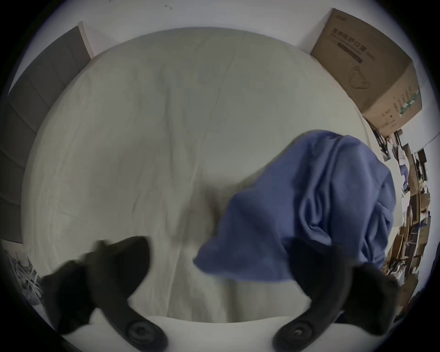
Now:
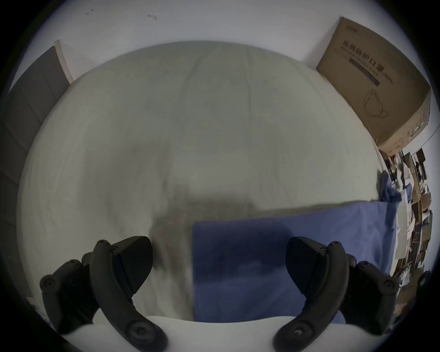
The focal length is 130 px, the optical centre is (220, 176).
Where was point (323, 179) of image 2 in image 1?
[268, 74]
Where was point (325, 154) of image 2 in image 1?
[274, 69]
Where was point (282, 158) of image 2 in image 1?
[240, 64]
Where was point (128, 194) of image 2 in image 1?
[165, 70]
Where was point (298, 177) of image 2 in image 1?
[248, 69]
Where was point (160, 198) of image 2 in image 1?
[180, 69]
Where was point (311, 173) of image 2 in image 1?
[259, 71]
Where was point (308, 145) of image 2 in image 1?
[261, 64]
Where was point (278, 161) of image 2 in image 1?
[237, 64]
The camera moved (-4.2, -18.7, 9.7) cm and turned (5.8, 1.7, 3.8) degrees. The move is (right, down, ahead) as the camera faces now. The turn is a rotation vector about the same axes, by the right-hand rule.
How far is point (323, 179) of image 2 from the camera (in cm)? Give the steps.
Match in image 1: (268, 74)
Lens distortion: too large to triangulate
Estimated depth ≈ 11.8 cm
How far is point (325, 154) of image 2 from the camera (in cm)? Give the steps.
Match in image 1: (274, 69)
Lens distortion: too large to triangulate
Estimated depth ≈ 13.2 cm
